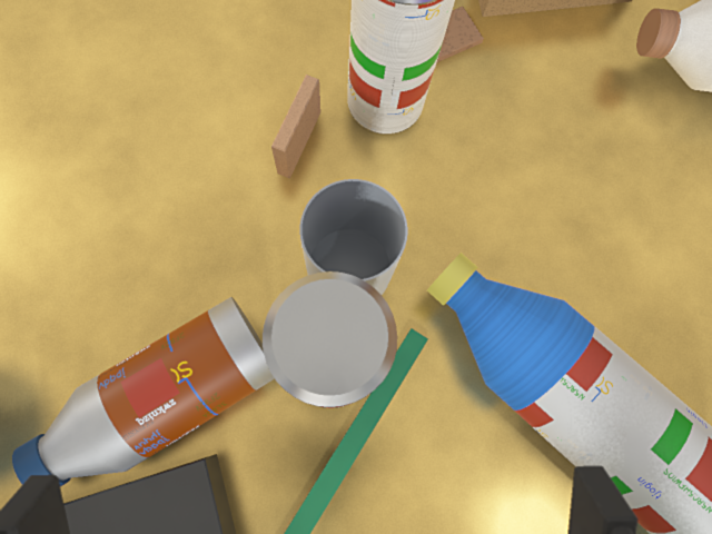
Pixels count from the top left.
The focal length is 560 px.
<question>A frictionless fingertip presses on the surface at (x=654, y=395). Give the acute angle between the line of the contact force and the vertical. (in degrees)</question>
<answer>30</answer>
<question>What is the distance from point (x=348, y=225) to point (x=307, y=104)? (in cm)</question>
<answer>7.9</answer>
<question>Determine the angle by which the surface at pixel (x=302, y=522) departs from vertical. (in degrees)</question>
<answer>90</answer>
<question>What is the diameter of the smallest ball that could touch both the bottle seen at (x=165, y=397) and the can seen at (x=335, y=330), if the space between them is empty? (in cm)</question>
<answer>0.4</answer>
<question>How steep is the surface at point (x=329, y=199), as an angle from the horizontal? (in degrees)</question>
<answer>90</answer>
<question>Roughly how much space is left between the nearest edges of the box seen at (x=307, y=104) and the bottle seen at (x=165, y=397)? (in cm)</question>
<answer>9.1</answer>
